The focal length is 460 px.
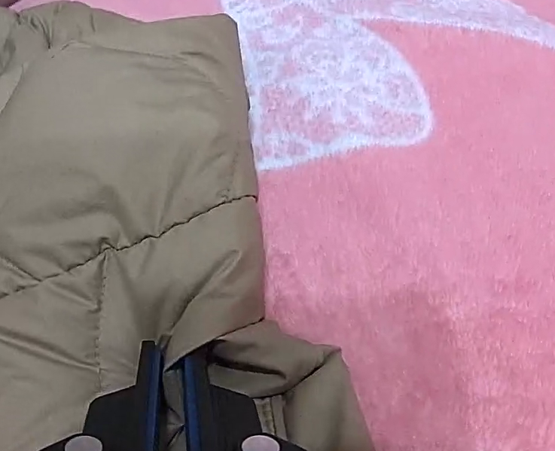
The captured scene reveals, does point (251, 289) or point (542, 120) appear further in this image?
point (542, 120)

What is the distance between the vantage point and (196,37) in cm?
16.3

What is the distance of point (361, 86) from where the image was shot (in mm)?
180

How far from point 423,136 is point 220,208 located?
3.24 inches

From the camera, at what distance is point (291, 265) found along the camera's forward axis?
0.137 metres

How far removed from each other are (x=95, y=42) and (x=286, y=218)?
101mm

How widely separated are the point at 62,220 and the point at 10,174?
2.6cm

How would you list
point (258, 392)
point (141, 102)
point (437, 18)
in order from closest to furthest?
1. point (258, 392)
2. point (141, 102)
3. point (437, 18)

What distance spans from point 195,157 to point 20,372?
0.251ft

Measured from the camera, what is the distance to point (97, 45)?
16.0 centimetres

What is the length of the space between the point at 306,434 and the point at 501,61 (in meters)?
0.173

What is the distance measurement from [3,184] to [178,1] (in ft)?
0.563

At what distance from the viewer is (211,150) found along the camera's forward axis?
0.132 meters

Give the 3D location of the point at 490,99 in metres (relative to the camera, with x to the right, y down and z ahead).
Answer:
(0.087, -0.049, 0.169)

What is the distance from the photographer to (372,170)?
0.155m

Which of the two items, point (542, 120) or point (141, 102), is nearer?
point (141, 102)

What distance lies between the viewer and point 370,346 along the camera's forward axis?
0.120 meters

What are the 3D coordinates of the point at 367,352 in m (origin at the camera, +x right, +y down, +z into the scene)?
(0.025, 0.033, 0.119)

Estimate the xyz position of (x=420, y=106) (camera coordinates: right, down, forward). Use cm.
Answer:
(5.6, -4.5, 17.0)

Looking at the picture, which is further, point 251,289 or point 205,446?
point 251,289

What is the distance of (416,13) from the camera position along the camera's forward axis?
0.685 feet

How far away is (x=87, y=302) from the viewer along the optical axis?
0.376ft

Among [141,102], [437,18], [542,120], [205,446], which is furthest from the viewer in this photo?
[437,18]
